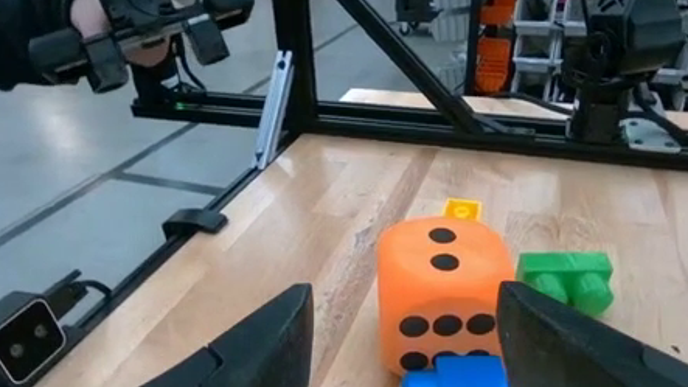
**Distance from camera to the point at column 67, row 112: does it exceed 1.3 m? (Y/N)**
Y

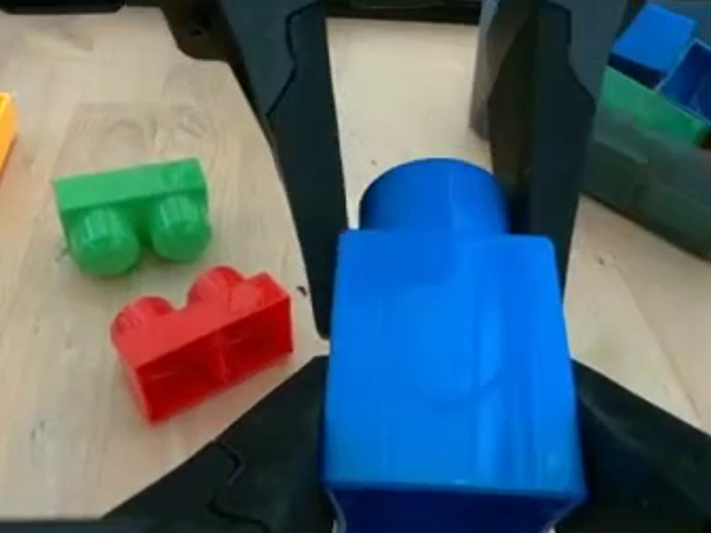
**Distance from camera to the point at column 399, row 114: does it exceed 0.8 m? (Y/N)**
N

